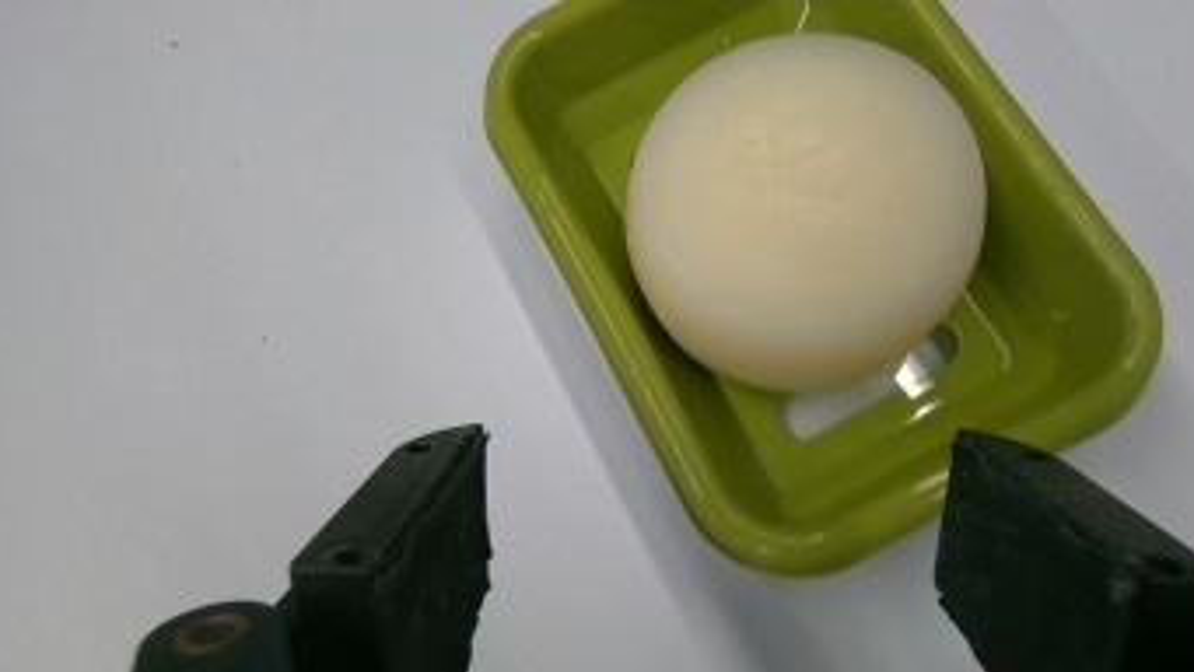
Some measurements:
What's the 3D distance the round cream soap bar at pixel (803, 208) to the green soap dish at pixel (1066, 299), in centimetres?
around 5.8 cm

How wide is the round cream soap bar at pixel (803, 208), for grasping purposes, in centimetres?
around 6.7 cm

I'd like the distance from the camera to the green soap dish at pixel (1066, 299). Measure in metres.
around 0.147 m

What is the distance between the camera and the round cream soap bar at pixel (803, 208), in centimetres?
around 13.1 cm

